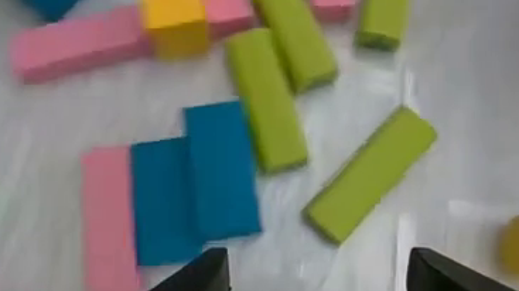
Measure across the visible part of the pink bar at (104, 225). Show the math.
Real size ≈ 2.4 cm
Edge pixels: (84, 226), (133, 224)
Apparent size = √((133 − 84)² + (226 − 224)²) = 49 px
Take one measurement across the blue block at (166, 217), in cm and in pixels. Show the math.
Real size ≈ 6.1 cm
Edge pixels: (157, 142), (172, 264)
Apparent size = √((172 − 157)² + (264 − 142)²) = 123 px
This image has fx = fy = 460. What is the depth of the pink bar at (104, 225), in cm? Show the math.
Distance = focal length × real size ÷ apparent size = 460 × 2.4 ÷ 49 = 22.5 cm
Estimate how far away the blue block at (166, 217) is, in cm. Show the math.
Distance = focal length × real size ÷ apparent size = 460 × 6.1 ÷ 123 = 22.8 cm
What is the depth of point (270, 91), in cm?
23.6
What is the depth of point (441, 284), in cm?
8.8
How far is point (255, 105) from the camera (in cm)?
23.4
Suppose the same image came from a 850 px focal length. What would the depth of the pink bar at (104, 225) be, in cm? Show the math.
Distance = focal length × real size ÷ apparent size = 850 × 2.4 ÷ 49 = 41.6 cm
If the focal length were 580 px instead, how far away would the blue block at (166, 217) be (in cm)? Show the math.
Distance = focal length × real size ÷ apparent size = 580 × 6.1 ÷ 123 = 28.8 cm
